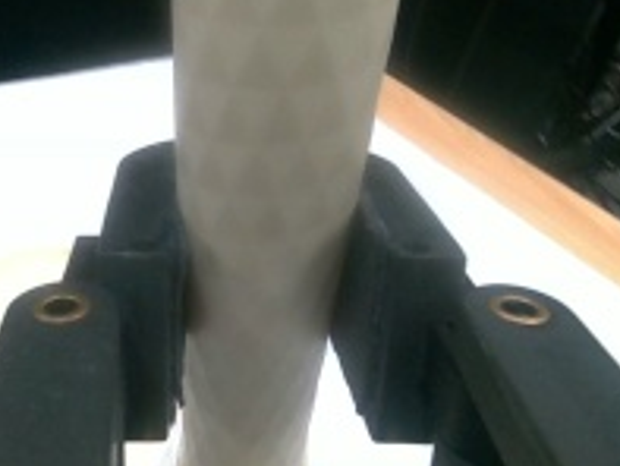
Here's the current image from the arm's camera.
the point at x=593, y=111 depth from viewpoint (centimetres): 177
front-most of the point at x=426, y=17, the point at x=546, y=329: point at x=546, y=329
estimated depth of the point at x=209, y=149 (centimetres): 8
3D dist the point at x=546, y=329 to the point at x=212, y=445 (centimetres): 7
estimated depth of the point at x=303, y=203 (centimetres): 8
camera distance the point at x=612, y=281 minus the point at x=212, y=445 (centimetres): 32
